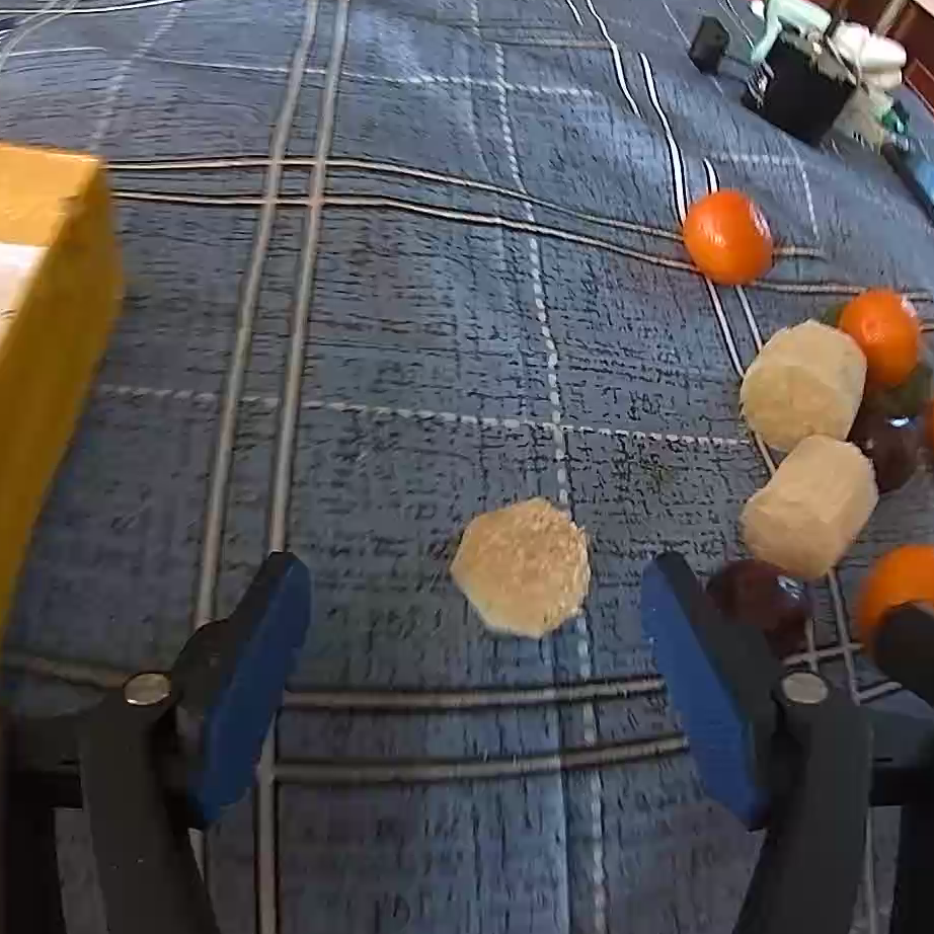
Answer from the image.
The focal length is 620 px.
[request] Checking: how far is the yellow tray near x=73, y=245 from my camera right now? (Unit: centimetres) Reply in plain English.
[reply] It's 11.2 cm away.
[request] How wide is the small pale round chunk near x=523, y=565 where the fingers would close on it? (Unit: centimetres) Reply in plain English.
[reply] 2.9 cm or so.
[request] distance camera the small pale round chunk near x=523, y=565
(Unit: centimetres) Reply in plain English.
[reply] The camera is 12.5 cm from the small pale round chunk near x=523, y=565.
